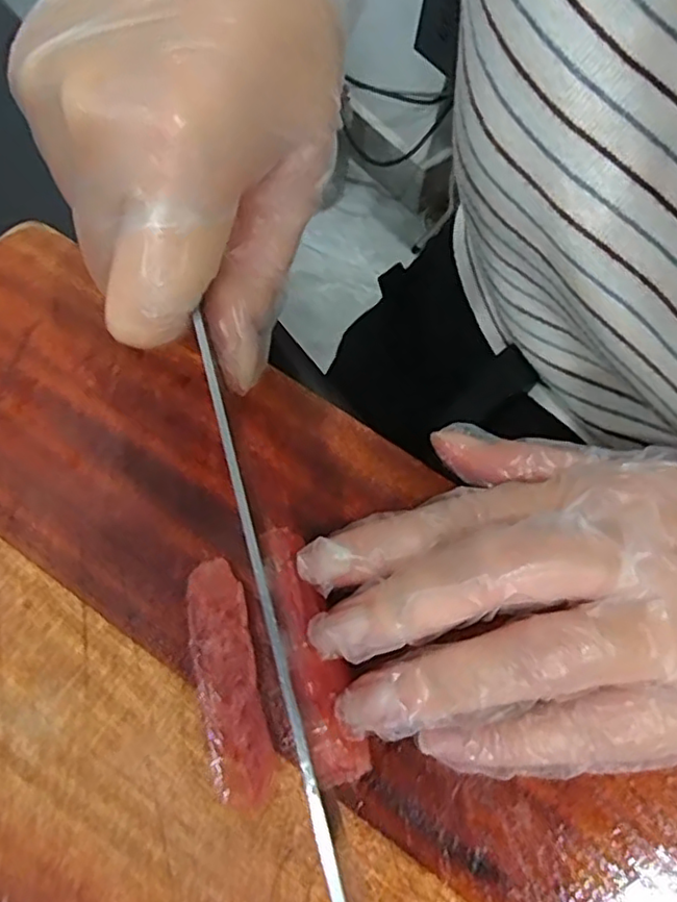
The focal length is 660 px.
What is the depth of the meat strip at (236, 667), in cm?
17.4
